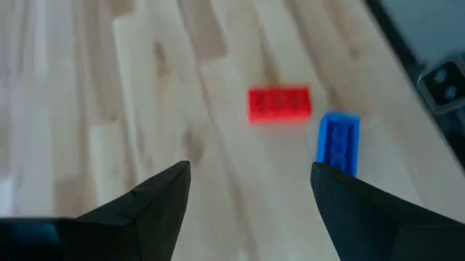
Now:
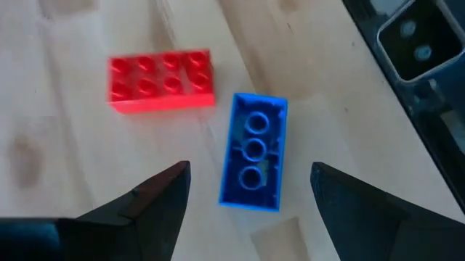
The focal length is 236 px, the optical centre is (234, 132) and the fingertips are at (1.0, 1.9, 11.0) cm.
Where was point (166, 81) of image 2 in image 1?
[283, 107]
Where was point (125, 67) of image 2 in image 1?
[257, 97]
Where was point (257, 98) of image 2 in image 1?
[340, 120]
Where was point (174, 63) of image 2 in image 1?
[287, 96]
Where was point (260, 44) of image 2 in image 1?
[336, 80]
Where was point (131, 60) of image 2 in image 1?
[261, 93]
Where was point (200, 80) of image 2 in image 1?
[303, 107]
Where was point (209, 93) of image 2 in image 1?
[309, 115]
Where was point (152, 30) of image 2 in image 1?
[265, 68]
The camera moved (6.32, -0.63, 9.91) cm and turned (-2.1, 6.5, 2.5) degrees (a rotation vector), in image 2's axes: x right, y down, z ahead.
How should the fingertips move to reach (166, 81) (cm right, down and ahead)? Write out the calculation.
In image 1: (283, 107)
Lens distortion: small
With the camera's turn undone = (283, 107) rotated by (2.1, -6.5, -2.5) degrees = (254, 97)
Shift in x = 254 - 166 = 88 px
Pixels from centre = 254 - 234 = 20 px
Depth = (focal length * move right - pixels from centre * move ahead) / shift = (236 * 6.32 - 20 * 9.91) / 88 = (1491.52 - 198.2) / 88 = 1293.32 / 88 = 14.7 cm
Right of the camera = (x - centre x) * depth / focal length = (166 - 234) * 14.7 / 236 = -4.2 cm
Down from the camera = (y - centre y) * depth / focal length = (81 - 132) * 14.7 / 236 = -3.2 cm
Offset = (right, down, depth) - fingertips = (-4.2, -3.2, 14.7) - (1.0, 1.9, 11.0) = (-5.2, -5.1, 3.7) cm
Between the fingers? no
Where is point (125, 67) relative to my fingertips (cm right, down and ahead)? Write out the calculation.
In image 1: (257, 97)
Lens distortion: small
With the camera's turn undone = (257, 97) rotated by (2.1, -6.5, -2.5) degrees = (228, 88)
Shift in x = 228 - 125 = 103 px
Pixels from centre = 228 - 234 = -6 px
Depth = (focal length * move right - pixels from centre * move ahead) / shift = (236 * 6.32 - (-6) * 9.91) / 103 = (1491.52 - (-59.46)) / 103 = 1550.98 / 103 = 15.1 cm
Right of the camera = (x - centre x) * depth / focal length = (125 - 234) * 15.1 / 236 = -7.0 cm
Down from the camera = (y - centre y) * depth / focal length = (67 - 132) * 15.1 / 236 = -4.2 cm
Offset = (right, down, depth) - fingertips = (-7.0, -4.2, 15.1) - (1.0, 1.9, 11.0) = (-8.0, -6.1, 4.1) cm
Between the fingers? no
